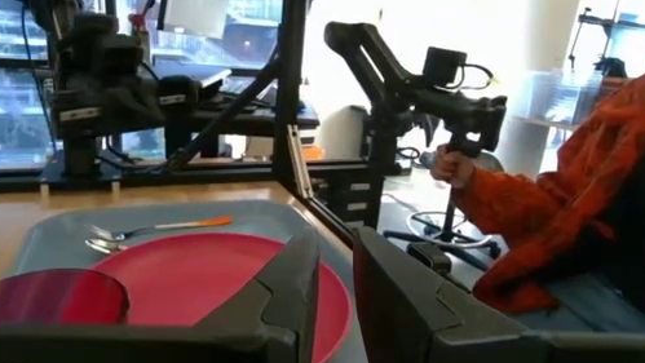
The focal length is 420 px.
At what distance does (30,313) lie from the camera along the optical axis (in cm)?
23.7

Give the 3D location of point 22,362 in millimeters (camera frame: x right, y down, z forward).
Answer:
(-26, 16, 35)

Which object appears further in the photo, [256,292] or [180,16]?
[180,16]

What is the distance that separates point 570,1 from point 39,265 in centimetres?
371.5

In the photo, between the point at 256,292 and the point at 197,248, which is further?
the point at 197,248

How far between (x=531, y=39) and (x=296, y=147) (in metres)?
3.096

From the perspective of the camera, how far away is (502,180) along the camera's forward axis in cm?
73.1

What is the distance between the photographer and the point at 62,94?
0.475 metres

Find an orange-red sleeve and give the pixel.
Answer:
(601, 155)

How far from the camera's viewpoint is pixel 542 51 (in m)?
3.261

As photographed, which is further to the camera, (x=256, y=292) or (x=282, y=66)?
(x=282, y=66)

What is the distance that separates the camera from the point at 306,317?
0.067 meters

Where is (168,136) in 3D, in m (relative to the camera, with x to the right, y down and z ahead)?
(-0.439, -0.129, 1.162)

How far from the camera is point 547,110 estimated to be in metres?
3.385

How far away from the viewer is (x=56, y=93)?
0.473 metres

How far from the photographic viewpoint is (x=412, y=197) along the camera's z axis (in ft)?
10.216

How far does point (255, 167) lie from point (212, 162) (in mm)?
89

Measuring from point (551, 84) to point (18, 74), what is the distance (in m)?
3.921
